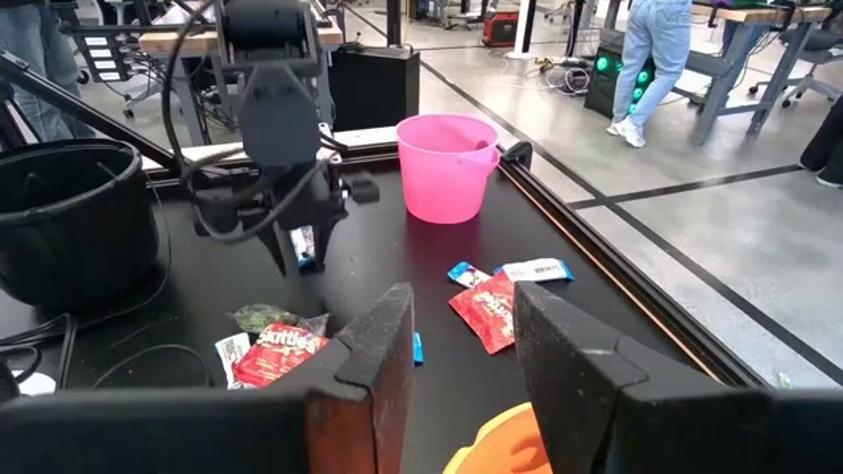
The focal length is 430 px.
The Euclidean distance from the gripper fingertips to the red candy packet @ x=285, y=346 is 32.1 centimetres.
The fingertips would draw even with the pink cup @ x=449, y=156 after a forward move of 43.7 centimetres.
